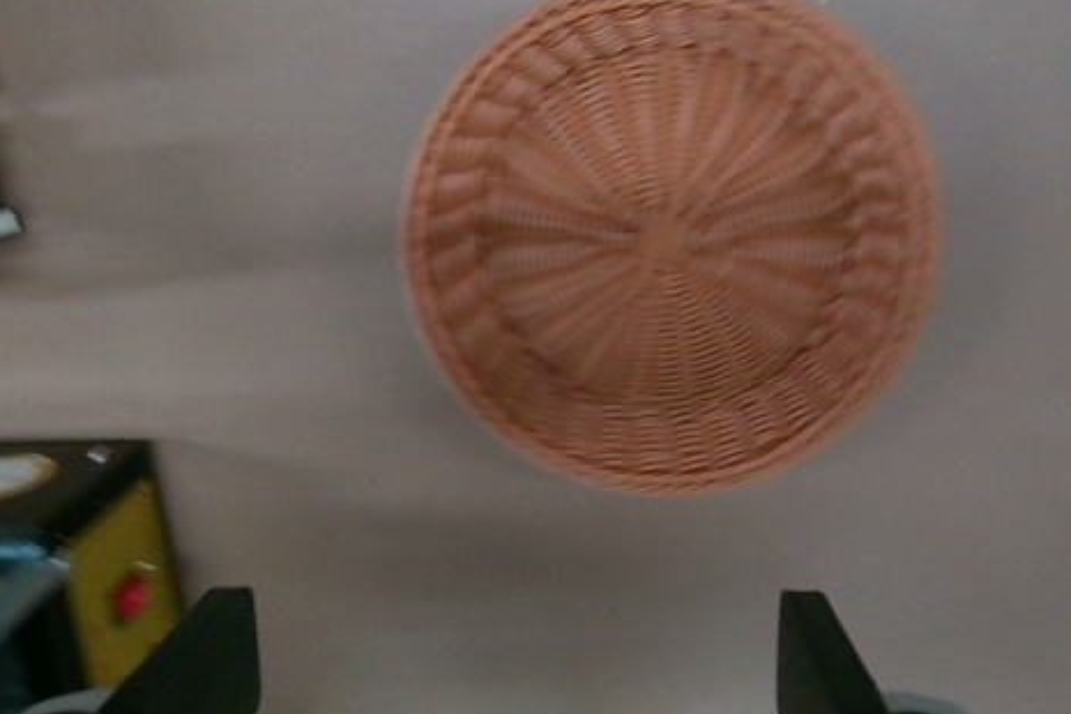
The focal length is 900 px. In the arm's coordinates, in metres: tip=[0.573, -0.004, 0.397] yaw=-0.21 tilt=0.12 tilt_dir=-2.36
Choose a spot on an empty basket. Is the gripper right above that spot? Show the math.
Empty basket: pixel (669, 226)
Spot straight below the gripper: (608, 237)
Offset right in the image ≈ 0.036 m
Offset up in the image ≈ 0.008 m
Image right, in the arm's axes = (cos(yaw), sin(yaw)) = (cos(-0.21), sin(-0.21)) = (0.978, -0.208)
Image up, in the arm's axes = (-sin(yaw), cos(yaw)) = (0.208, 0.978)
Move = offset right × image right + offset up × image up = 0.036 × (0.978, -0.208) + 0.008 × (0.208, 0.978) = (0.037, 0.000) m
New position = tip + move = (0.573, -0.004) + (0.037, 0.000) = (0.610, -0.004) m
Distance to move = √(0.037² + 0.000²) = 0.037 m
Lined up (within 0.02 m)? 0.037 ≥ 0.02, so no
